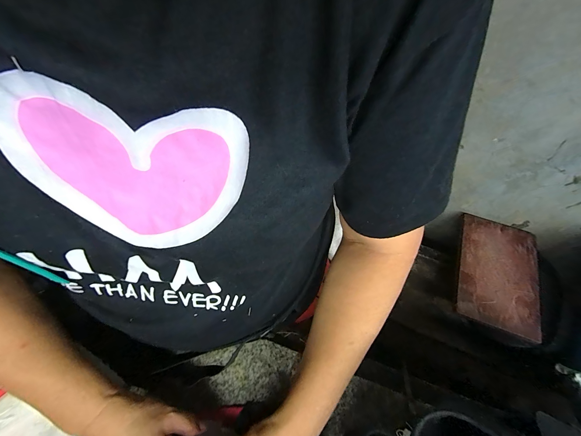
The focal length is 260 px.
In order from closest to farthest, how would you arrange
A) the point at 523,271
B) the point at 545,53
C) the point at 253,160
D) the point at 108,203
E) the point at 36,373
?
the point at 253,160 < the point at 108,203 < the point at 36,373 < the point at 545,53 < the point at 523,271

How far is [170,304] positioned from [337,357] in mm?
165

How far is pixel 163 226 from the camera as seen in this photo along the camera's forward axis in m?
0.169

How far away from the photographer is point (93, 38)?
0.101 meters

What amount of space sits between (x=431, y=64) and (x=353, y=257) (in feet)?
0.618

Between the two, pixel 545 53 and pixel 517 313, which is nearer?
pixel 545 53

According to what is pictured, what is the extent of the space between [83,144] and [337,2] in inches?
5.23

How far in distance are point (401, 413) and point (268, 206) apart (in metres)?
0.377

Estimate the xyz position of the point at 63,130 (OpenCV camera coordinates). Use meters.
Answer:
(-0.109, -0.042, 0.126)

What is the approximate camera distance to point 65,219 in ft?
0.517

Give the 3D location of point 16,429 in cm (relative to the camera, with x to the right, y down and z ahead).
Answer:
(-28.3, 21.8, 27.0)

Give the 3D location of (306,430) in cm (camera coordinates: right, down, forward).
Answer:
(1.5, 20.5, 25.3)

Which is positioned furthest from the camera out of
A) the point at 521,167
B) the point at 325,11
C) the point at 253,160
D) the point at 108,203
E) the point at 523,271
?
the point at 523,271

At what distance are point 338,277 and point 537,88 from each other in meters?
0.497

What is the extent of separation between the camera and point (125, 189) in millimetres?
154

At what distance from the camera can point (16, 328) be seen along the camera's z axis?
23.8 cm

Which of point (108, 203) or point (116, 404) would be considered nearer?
point (108, 203)

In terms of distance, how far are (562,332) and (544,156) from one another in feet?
1.311

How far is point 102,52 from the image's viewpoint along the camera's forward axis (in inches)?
4.08

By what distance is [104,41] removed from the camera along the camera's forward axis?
0.335 feet

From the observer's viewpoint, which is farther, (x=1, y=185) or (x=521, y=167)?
(x=521, y=167)

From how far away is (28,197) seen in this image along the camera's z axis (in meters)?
0.144

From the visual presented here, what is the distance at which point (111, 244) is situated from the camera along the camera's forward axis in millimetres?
175
